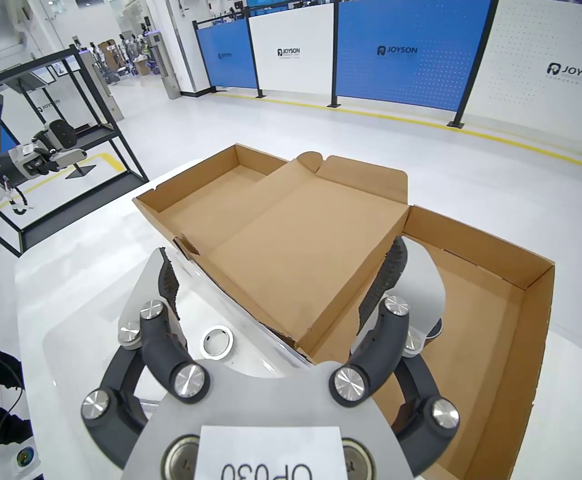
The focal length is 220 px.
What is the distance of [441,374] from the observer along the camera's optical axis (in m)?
0.256

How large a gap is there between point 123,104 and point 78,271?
5.433m

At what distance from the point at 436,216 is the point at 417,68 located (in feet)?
8.445

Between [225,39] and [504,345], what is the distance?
445.0cm

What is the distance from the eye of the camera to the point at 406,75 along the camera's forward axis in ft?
6.871

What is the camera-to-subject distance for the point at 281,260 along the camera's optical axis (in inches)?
13.31

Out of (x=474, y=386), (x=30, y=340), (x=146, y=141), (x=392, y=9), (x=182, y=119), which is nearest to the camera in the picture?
(x=474, y=386)

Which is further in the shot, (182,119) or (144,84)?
(144,84)

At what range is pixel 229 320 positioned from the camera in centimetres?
34.7

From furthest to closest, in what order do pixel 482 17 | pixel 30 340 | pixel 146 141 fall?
pixel 146 141
pixel 482 17
pixel 30 340

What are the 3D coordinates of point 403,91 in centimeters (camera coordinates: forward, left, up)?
(220.8, -137.1, 153.5)

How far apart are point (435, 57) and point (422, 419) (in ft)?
9.426

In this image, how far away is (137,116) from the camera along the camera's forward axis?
12.473ft

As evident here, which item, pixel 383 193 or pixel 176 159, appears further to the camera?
pixel 176 159

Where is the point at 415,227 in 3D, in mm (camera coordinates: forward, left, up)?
(381, -252, 15)

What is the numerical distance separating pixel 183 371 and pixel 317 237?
0.315 meters

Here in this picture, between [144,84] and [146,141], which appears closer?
[146,141]

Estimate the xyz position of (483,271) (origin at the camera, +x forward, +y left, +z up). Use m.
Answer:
(0.335, -0.342, -0.058)

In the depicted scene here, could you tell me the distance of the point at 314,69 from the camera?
2.675 m

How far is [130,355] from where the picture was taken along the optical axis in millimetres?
78

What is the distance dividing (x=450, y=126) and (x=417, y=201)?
1.314 meters

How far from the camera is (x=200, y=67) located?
3.946m

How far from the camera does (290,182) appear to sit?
0.476 meters
